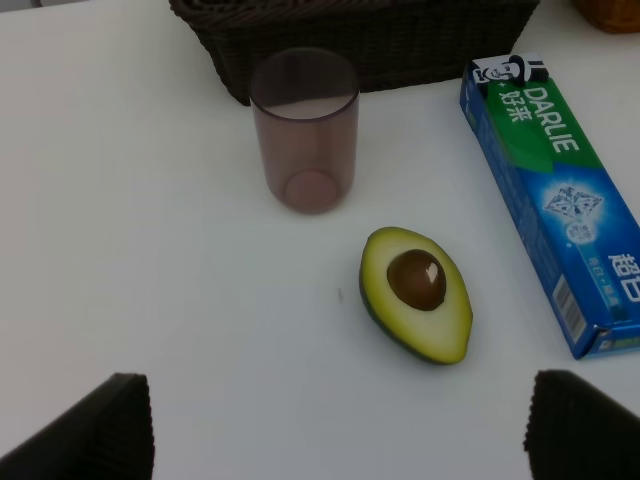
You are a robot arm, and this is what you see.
At what distance from the camera does the point at [45, 121] appear? Round it. Tell me briefly.
=> Roughly 48 centimetres.
How far does the camera sit from the point at [430, 210]? Round it. Tell me briefly.
=> The camera is 43 centimetres from the point at [430, 210].
Depth estimate for the point at [16, 158], please. Round it. Tell me briefly.
=> Around 46 centimetres.
distance from camera to the point at [413, 266]? Round it. Tell me briefly.
=> That's 35 centimetres.
Give me the depth of the point at [55, 22]. Round it. Tell me briefly.
=> 56 centimetres.
From the point at [430, 210], how far is the point at [55, 22]? Round it. Tell me briefly.
=> They're about 39 centimetres apart.
In this picture, how far from the camera is the point at [19, 228]? Round it. Tell me briefly.
=> 42 centimetres, roughly.
